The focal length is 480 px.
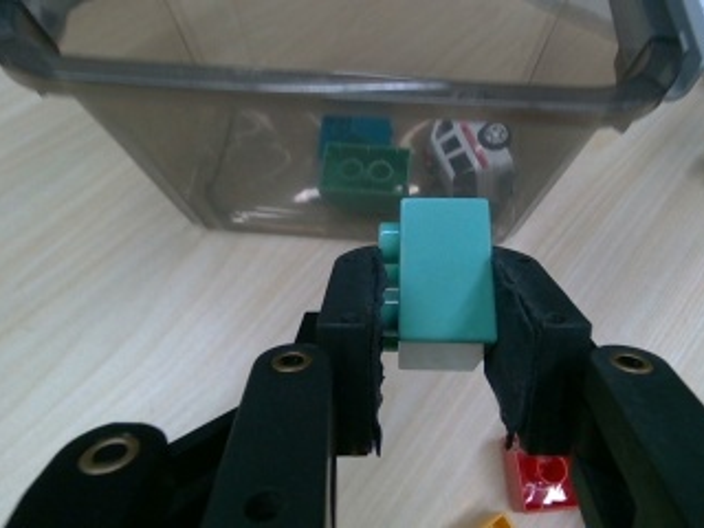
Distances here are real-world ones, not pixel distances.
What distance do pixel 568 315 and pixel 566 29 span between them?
8.59 inches

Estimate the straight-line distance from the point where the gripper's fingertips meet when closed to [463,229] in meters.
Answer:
0.019

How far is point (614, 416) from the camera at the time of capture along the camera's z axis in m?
0.060

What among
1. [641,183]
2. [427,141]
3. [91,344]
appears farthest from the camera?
[641,183]

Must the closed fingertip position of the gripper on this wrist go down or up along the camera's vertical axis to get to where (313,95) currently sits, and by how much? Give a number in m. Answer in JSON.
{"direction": "up", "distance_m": 0.060}

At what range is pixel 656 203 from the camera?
0.274 m

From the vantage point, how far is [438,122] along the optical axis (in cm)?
17.3

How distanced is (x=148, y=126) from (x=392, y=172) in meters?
0.098

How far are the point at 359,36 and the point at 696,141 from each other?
232mm

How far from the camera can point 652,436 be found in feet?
0.175

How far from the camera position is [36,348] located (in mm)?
253

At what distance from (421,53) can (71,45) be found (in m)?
0.211

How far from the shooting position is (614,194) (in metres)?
0.278

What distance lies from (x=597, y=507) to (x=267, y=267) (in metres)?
0.220

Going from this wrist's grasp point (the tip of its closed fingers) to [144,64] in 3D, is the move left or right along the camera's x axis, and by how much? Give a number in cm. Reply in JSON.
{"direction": "left", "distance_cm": 8.4}

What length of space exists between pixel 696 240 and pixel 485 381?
0.155 meters

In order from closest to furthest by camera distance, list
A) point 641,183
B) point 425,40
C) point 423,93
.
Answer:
1. point 423,93
2. point 641,183
3. point 425,40

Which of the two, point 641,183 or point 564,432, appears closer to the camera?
point 564,432

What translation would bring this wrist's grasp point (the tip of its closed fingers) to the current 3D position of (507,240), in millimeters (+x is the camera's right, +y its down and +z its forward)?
(70, -21, 155)

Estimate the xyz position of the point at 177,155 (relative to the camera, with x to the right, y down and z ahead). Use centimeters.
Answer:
(-7.3, -4.6, 20.8)

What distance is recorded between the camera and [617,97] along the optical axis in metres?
0.142

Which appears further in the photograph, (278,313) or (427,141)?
(278,313)

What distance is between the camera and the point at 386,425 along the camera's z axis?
0.744 feet

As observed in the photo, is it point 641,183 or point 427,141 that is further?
point 641,183

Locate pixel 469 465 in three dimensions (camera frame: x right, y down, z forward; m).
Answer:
(0.055, 0.093, 0.216)

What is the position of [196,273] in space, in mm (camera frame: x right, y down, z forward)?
(-84, 5, 267)

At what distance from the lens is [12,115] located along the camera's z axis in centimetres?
32.5
